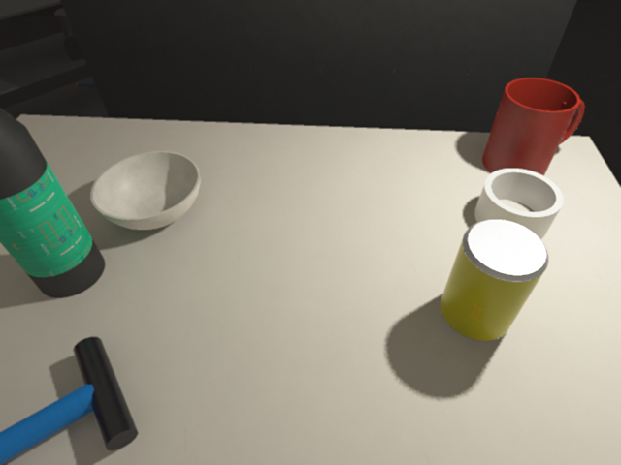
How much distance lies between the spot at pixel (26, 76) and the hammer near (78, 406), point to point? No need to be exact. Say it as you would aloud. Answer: One hundred twenty-nine centimetres
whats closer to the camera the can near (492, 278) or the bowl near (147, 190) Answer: The can
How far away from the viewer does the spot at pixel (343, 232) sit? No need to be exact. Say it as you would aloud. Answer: Fifty-four centimetres
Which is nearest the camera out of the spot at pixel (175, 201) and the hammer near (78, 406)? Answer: The hammer near (78, 406)
